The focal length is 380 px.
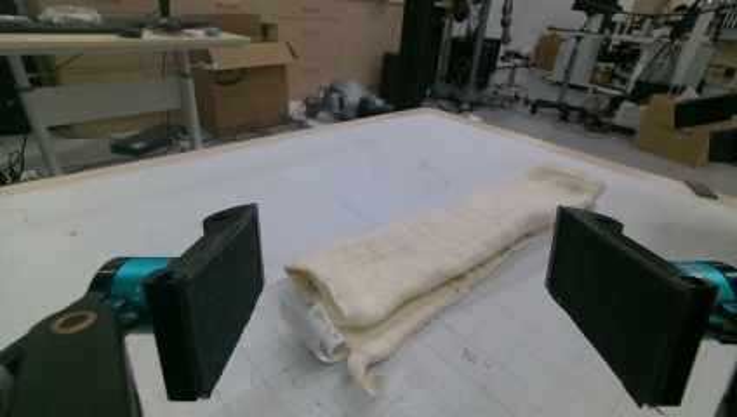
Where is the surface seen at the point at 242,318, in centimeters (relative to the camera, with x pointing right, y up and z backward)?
(-2.9, -2.6, -8.7)

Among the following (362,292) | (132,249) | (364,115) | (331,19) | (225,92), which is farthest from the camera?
(331,19)

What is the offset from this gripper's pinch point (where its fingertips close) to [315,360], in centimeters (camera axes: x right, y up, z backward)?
(-3.7, -7.2, -8.0)

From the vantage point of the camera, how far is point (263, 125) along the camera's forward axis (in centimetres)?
250.9

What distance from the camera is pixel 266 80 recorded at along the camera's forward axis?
94.20 inches

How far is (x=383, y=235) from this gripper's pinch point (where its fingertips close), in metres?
0.153

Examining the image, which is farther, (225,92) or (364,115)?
(364,115)

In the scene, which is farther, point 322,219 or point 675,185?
point 675,185

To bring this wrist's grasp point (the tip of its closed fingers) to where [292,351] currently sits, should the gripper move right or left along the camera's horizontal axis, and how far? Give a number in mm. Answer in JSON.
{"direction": "left", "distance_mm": 49}

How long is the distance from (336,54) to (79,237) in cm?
303.8

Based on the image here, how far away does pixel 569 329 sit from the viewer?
0.223m

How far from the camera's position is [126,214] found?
0.300 m

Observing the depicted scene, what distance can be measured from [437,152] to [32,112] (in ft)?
5.455

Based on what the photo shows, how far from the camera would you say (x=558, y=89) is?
3.803 m

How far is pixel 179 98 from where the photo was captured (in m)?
1.803

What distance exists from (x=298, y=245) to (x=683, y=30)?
4.005 meters

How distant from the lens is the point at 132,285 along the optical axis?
0.073 m

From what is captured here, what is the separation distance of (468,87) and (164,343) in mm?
3788

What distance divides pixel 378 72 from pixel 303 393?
3.508 meters

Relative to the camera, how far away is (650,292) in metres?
0.067

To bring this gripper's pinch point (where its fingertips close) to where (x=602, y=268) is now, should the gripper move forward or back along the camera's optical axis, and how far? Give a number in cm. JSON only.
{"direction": "back", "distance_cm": 3.2}

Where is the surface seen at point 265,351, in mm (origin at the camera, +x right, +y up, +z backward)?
(-53, -75, -194)

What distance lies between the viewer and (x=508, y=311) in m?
0.232

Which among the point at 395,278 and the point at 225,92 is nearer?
the point at 395,278

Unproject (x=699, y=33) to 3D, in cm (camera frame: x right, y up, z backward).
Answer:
(243.9, 127.2, -274.8)

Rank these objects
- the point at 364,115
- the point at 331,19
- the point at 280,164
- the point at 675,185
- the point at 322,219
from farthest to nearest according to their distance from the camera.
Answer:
the point at 331,19 → the point at 364,115 → the point at 675,185 → the point at 280,164 → the point at 322,219

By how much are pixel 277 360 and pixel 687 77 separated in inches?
153.82
